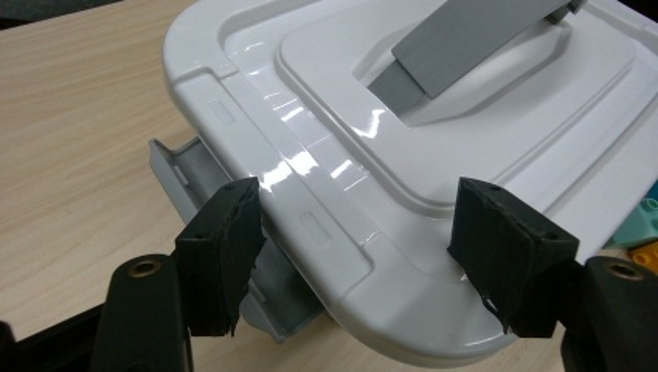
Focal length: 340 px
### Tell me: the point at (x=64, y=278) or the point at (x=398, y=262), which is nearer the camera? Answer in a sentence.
That's the point at (x=398, y=262).

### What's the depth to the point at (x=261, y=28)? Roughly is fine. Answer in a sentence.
That's 0.19 m.

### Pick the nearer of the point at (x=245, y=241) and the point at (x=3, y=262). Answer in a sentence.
The point at (x=245, y=241) is closer.

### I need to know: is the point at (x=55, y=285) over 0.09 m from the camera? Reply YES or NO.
YES

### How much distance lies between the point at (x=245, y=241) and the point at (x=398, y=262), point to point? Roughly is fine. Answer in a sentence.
My estimate is 0.04 m.

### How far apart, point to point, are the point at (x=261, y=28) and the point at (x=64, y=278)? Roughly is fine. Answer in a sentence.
I'd say 0.19 m.

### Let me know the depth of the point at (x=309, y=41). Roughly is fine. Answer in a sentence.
It's roughly 0.19 m from the lens.

